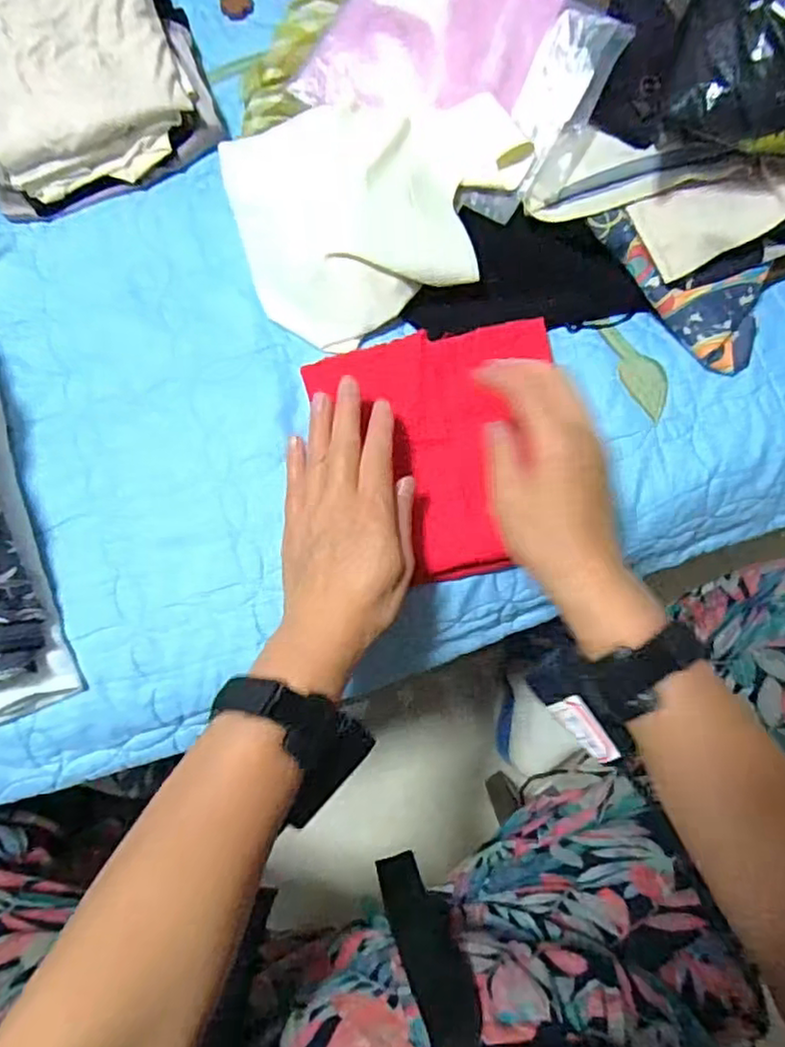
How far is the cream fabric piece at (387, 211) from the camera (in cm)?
50.6
